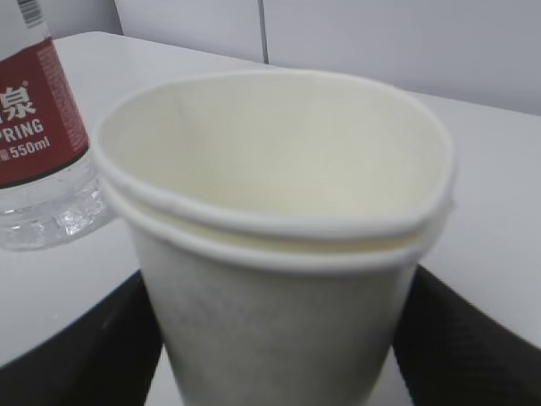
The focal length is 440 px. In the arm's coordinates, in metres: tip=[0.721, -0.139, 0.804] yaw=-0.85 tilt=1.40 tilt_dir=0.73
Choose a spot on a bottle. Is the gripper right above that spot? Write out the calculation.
Bottle: at (50, 203)
Going straight down, the gripper lands at: (282, 382)
Error right in the picture ≈ -0.106 m
Error up in the picture ≈ 0.087 m
Picture right, in the arm's axes = (cos(yaw), sin(yaw)) = (cos(-0.85), sin(-0.85)) = (0.660, -0.751)
Picture up, in the arm's axes = (-sin(yaw), cos(yaw)) = (0.751, 0.660)
Move = error right × picture right + error up × picture up = -0.106 × (0.660, -0.751) + 0.087 × (0.751, 0.660) = (-0.005, 0.137) m
Goal = tip + move = (0.721, -0.139) + (-0.005, 0.137) = (0.716, -0.002) m
Distance to move = √((-0.005)² + 0.137²) = 0.137 m
Lined up (within 0.02 m)? 0.137 ≥ 0.02, so no
